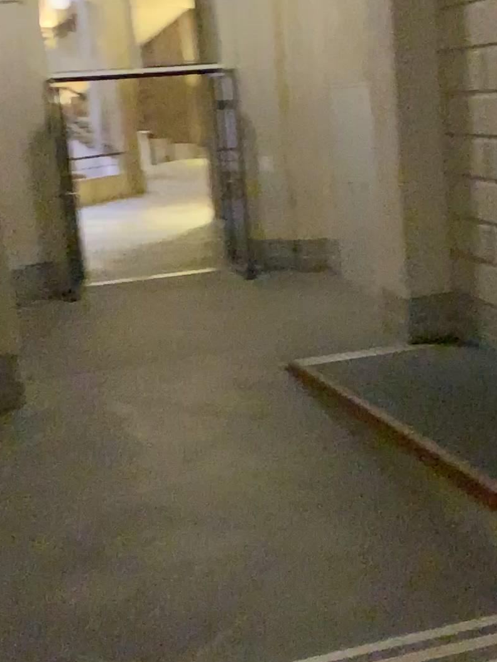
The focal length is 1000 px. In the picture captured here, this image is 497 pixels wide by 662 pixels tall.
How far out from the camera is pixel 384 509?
4.41 meters

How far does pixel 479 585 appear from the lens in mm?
3640

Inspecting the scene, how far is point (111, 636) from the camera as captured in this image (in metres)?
3.62

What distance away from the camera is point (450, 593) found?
360 cm

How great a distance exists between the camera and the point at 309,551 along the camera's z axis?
162 inches

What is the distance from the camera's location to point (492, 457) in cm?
410

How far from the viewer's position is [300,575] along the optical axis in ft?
12.9
